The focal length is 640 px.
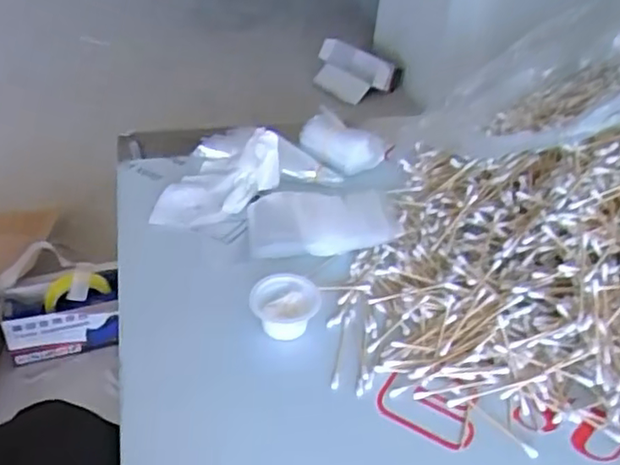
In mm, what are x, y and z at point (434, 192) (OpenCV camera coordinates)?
(124, -40, 640)

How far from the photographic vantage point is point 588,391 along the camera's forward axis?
46.2cm

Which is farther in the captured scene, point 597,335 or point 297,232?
point 297,232

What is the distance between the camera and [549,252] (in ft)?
1.708

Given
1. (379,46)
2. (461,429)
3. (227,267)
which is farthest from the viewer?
(379,46)

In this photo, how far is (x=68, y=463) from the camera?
1.399 feet

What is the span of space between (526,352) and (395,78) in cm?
148.2

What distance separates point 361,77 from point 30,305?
3.993 feet

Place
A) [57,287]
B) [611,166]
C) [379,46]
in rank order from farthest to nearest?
1. [379,46]
2. [57,287]
3. [611,166]

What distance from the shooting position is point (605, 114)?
488 millimetres

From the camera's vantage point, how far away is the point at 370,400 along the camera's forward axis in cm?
45.8

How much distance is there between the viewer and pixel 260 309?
48.3cm

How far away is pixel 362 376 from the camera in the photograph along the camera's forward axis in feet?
1.541

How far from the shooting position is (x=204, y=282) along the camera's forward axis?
0.560m

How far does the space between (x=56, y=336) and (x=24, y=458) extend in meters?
0.651

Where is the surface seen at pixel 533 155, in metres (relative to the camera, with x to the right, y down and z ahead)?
(0.204, -0.071, 0.589)

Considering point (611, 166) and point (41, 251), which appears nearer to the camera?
point (611, 166)

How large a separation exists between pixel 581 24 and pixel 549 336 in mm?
351

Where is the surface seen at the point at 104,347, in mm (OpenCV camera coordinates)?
(-337, 188, 1055)

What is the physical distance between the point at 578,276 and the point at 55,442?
38.7cm

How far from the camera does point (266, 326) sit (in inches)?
19.62

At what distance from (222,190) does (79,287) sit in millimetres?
500

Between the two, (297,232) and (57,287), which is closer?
(297,232)
